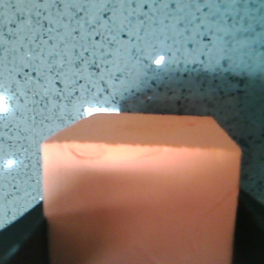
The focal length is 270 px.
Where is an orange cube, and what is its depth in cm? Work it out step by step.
Pixel: (141, 187)
Opposite edges: (43, 188), (238, 188)
Size in the image = 238 − 43 = 195 px
Actual size ≈ 5.4 cm
Depth = focal length × actual size ÷ size in the image = 270 × 5.4 ÷ 195 = 7.5 cm
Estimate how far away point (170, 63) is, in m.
0.136
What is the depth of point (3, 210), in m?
0.197
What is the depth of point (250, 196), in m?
0.088
